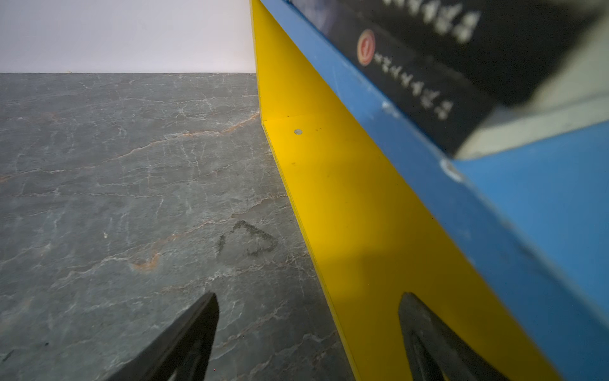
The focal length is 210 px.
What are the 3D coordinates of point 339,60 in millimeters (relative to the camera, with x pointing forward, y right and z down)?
(73, 11, -39)

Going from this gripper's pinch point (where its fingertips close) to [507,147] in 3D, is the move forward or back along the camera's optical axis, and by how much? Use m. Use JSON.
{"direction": "back", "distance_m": 0.049}

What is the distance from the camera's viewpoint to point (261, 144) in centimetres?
25.8

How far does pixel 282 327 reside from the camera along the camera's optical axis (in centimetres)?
14.4

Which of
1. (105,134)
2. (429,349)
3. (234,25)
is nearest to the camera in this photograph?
(429,349)

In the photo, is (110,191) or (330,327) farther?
(110,191)

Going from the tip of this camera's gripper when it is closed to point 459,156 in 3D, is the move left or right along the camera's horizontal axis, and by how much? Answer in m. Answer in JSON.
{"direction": "right", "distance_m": 0.034}

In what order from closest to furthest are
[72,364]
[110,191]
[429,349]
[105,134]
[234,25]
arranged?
[429,349], [72,364], [110,191], [105,134], [234,25]

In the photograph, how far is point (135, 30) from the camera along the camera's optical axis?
0.329 metres

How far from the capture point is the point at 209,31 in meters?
0.345

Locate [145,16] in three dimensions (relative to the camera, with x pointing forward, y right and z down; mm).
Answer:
(321, -244, -234)

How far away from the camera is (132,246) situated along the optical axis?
171 mm

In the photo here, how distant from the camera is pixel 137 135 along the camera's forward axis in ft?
0.827

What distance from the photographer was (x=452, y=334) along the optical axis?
6.7 cm

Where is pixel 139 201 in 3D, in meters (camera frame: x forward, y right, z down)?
(0.197, -0.156, 0.016)

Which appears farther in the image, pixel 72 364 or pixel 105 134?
pixel 105 134

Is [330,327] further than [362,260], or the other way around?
[362,260]

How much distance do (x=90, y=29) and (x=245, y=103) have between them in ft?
0.849

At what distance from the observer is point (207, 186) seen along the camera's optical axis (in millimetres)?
213

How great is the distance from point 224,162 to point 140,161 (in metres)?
0.087

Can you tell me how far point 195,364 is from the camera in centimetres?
8.4

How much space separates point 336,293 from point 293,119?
192 millimetres

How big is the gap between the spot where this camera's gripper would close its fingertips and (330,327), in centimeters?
6.8

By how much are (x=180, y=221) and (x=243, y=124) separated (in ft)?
0.461

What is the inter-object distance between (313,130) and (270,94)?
6.2 centimetres

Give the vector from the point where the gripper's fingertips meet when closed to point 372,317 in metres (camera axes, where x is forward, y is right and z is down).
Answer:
(0.050, 0.044, 0.034)

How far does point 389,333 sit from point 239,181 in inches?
6.86
